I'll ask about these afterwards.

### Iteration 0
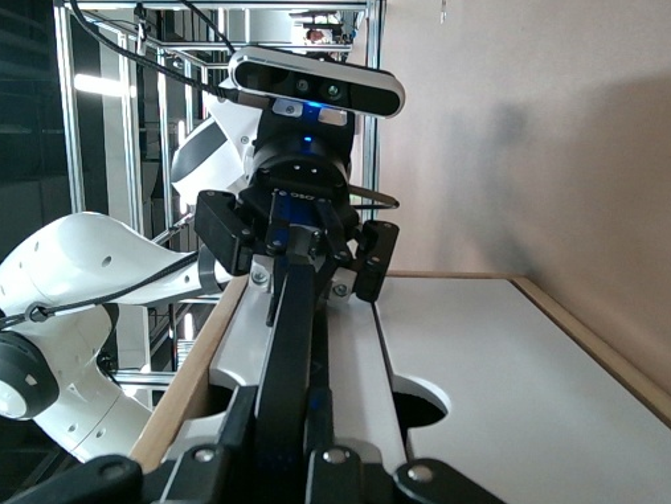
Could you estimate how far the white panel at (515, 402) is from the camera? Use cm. Looks like 19.3 cm.
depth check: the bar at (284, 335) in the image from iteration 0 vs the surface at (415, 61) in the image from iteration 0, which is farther The surface at (415, 61) in the image from iteration 0, by depth.
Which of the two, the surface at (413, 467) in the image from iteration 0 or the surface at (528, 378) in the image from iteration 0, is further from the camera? The surface at (528, 378) in the image from iteration 0 is more distant.

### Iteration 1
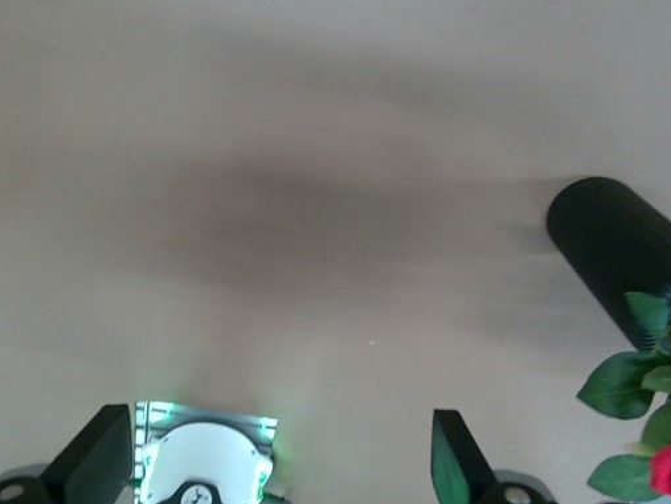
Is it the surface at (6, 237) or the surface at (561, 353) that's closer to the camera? The surface at (6, 237), I think.
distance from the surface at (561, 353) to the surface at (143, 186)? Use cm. I get 55.1 cm.
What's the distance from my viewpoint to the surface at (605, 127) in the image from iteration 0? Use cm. Somewhere near 26.6 cm.
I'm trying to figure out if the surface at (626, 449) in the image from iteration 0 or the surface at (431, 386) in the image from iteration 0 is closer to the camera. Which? The surface at (626, 449) in the image from iteration 0 is the nearer one.
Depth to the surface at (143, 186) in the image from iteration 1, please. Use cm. Depth: 54.3 cm.
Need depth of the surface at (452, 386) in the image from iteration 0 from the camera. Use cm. It's roughly 20.4 cm from the lens.
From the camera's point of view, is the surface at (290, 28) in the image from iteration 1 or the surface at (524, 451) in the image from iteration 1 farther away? The surface at (524, 451) in the image from iteration 1 is deeper.
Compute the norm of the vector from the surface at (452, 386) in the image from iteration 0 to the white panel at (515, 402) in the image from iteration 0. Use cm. The distance is about 2.4 cm.
